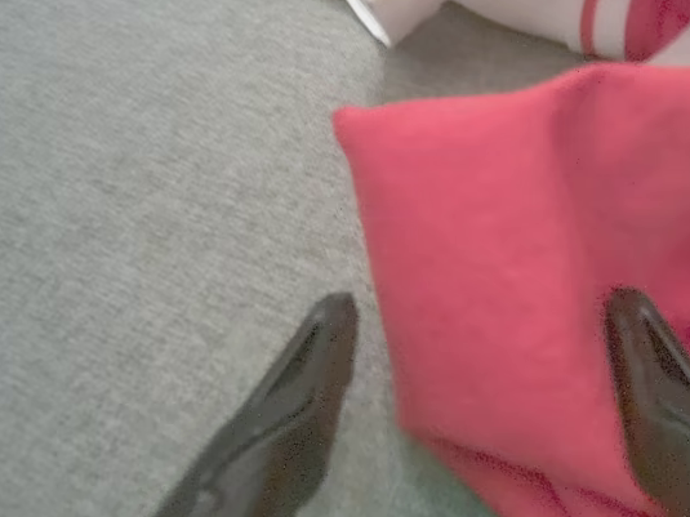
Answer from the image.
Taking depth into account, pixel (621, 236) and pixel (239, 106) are 10.4 centimetres apart.
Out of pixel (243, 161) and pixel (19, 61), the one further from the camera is pixel (19, 61).
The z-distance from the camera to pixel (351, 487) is 10.4 centimetres.
